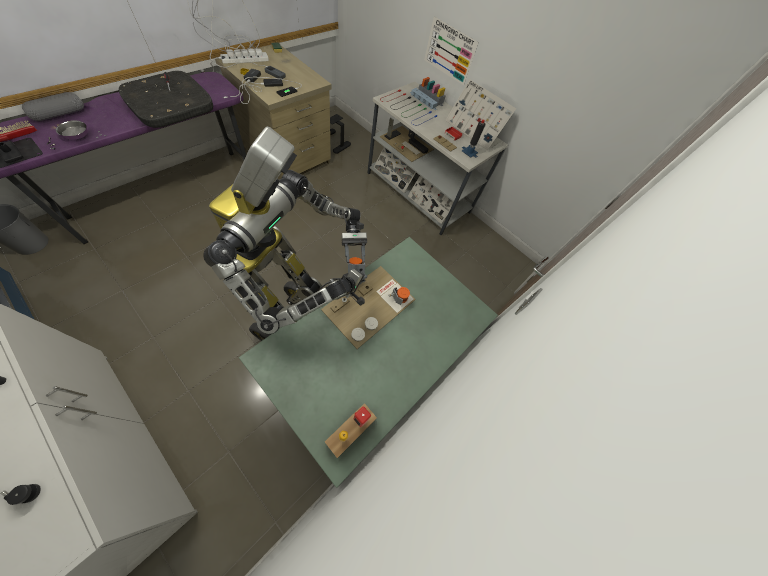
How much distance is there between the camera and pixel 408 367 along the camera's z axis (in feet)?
4.307

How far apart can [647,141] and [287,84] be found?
7.923ft

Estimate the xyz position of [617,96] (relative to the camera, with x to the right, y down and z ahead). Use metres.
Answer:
(1.333, -1.093, 1.728)

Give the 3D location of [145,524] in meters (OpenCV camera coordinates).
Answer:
(-0.894, 0.886, 1.134)

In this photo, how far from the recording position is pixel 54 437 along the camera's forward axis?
3.386 feet

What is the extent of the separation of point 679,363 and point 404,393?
1.173 metres

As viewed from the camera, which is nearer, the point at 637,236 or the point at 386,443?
the point at 637,236

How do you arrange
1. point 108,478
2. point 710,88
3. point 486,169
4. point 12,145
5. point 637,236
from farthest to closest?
point 486,169 → point 12,145 → point 710,88 → point 108,478 → point 637,236

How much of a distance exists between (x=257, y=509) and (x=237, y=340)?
98.2cm

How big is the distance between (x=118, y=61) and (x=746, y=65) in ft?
11.439

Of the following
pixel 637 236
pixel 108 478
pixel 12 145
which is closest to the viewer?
pixel 637 236

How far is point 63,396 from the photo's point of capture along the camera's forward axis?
122.1 cm

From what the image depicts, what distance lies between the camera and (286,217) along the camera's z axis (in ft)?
8.576

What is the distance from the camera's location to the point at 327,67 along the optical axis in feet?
10.294

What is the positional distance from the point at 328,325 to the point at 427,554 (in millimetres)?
1181

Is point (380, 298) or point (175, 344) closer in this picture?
point (380, 298)

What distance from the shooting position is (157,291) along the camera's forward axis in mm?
2132

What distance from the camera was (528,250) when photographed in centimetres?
272.4

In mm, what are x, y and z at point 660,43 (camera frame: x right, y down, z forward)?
(1374, -1215, 1504)

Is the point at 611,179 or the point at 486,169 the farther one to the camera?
the point at 486,169

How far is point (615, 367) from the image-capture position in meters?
0.205

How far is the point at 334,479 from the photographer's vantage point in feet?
3.531

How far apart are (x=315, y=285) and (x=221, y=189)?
1602mm
